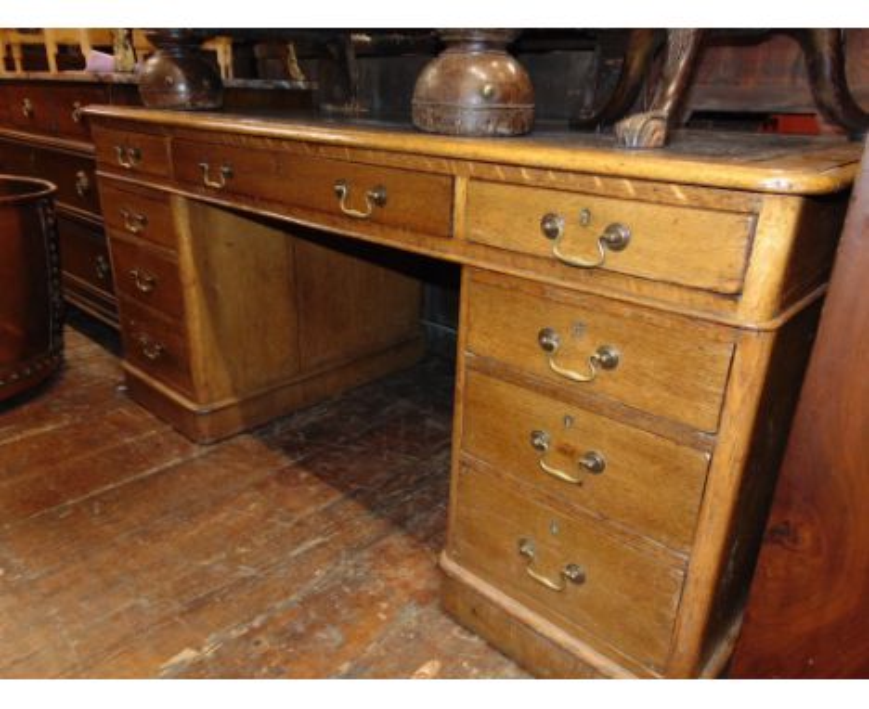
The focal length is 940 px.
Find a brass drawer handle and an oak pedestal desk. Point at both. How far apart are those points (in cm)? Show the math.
Brass drawer handle: pixel (604, 240), depth ≈ 143.4 cm
Oak pedestal desk: pixel (546, 340), depth ≈ 157.5 cm
Gap across the image ≈ 16.6 cm
Depth gap = 157.5 - 143.4 = 14.1 cm
Straight-line distance = sqrt(gap across the image^2 + depth gap^2) = sqrt(16.6^2 + 14.1^2) = 21.8 cm
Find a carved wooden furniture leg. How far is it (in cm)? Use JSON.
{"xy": [665, 95], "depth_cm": 156.8}
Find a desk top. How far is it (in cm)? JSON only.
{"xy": [561, 151], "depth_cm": 145.0}
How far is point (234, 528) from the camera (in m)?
2.25
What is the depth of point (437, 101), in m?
1.68
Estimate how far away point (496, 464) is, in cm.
174.8
